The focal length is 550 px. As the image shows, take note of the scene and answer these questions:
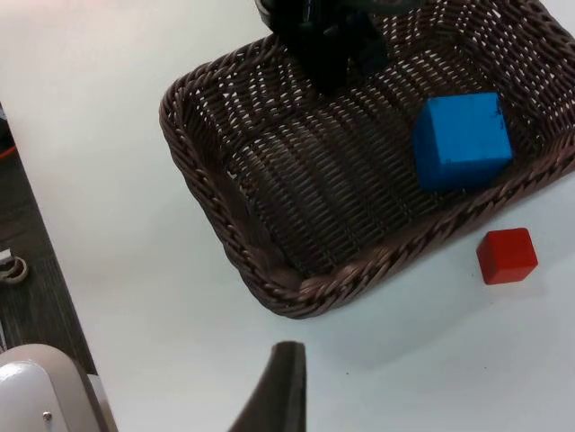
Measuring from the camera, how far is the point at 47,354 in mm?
630

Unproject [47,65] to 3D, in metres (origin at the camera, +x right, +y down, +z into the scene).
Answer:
(-0.211, -0.147, 0.487)

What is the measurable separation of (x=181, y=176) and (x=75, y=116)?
11.1 cm

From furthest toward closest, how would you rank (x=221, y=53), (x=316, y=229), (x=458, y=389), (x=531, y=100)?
(x=221, y=53) → (x=531, y=100) → (x=316, y=229) → (x=458, y=389)

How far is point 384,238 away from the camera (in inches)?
15.84

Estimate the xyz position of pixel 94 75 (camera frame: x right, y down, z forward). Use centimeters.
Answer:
(-16.7, -13.7, 48.2)

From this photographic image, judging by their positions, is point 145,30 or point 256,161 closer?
point 256,161

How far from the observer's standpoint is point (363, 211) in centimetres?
41.2

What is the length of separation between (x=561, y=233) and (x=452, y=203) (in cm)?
8.3

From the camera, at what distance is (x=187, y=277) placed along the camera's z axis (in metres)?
0.40

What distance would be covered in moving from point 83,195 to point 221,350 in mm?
167

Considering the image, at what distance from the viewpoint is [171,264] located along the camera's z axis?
40.4 cm

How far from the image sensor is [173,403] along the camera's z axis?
361 millimetres

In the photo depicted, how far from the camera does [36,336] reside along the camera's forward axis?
1.13m

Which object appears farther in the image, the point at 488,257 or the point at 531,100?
the point at 531,100

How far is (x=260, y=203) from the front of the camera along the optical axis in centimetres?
41.6

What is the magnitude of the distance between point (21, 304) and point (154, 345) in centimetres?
91.6

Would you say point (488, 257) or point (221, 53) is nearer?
point (488, 257)

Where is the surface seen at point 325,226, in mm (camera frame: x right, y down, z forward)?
(29, -4, 407)

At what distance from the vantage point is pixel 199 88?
0.39m

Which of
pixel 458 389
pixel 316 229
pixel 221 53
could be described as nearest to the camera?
pixel 458 389

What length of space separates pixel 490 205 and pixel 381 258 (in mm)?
79

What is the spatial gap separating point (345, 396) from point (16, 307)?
1.00m
